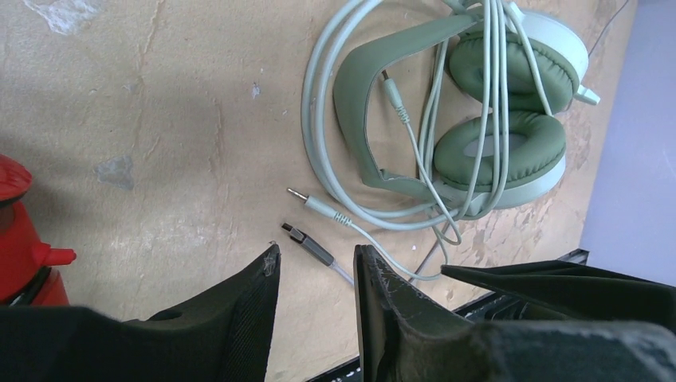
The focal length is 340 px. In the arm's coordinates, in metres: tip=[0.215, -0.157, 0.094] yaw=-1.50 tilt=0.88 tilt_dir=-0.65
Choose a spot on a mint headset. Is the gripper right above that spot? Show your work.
Mint headset: pixel (517, 60)
Spot straight below the gripper: (243, 211)
Error right in the image ~ 0.172 m
Error up in the image ~ 0.099 m
Image right, in the arm's axes = (cos(yaw), sin(yaw)) = (cos(-1.50), sin(-1.50)) = (0.071, -0.997)
Image up, in the arm's axes = (-sin(yaw), cos(yaw)) = (0.997, 0.071)
Move = error right * image right + error up * image up = 0.172 * (0.071, -0.997) + 0.099 * (0.997, 0.071) = (0.111, -0.164) m
New position = tip + move = (0.215, -0.157) + (0.111, -0.164) = (0.326, -0.321) m
Distance to move = sqrt(0.111**2 + (-0.164)**2) = 0.198 m
Lined up (within 0.02 m)? 0.198 >= 0.02, so no
